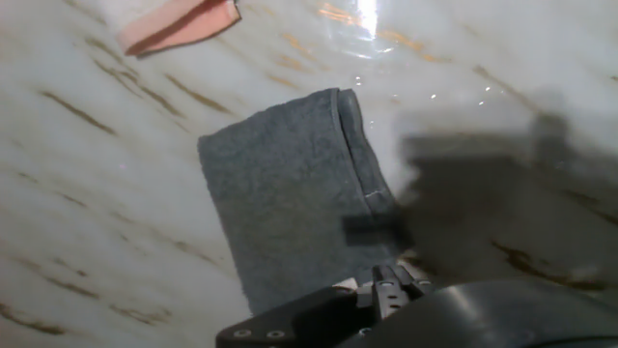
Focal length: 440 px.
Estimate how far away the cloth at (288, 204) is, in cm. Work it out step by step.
Physical span ≈ 15.9 cm
Edge pixels: (223, 227), (380, 172)
Apparent span = √((380 − 223)² + (227 − 172)²) = 166 px
Distance from the camera = focal length × physical span / apparent span = 440 × 15.9 / 166 = 42.1 cm
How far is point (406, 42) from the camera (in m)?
0.391
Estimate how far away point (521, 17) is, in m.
0.373
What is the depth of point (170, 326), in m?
0.505
